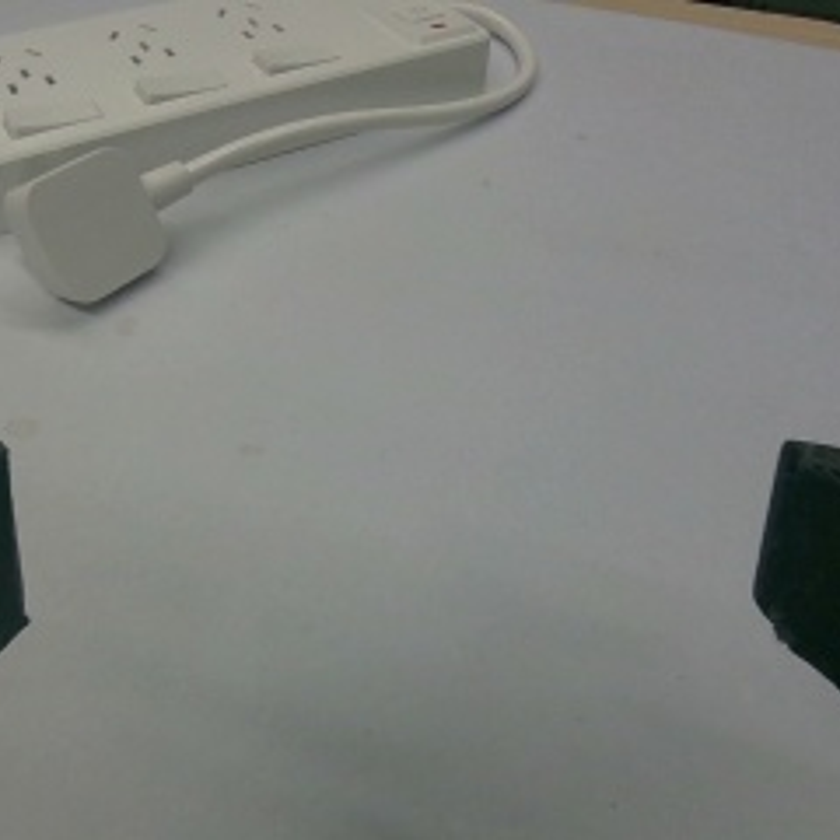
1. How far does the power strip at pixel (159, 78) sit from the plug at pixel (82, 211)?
About 3.1 inches, straight-line.
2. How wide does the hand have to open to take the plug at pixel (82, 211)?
I'd estimate 1.6 inches.
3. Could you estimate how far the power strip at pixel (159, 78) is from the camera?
Looks like 10.2 inches.
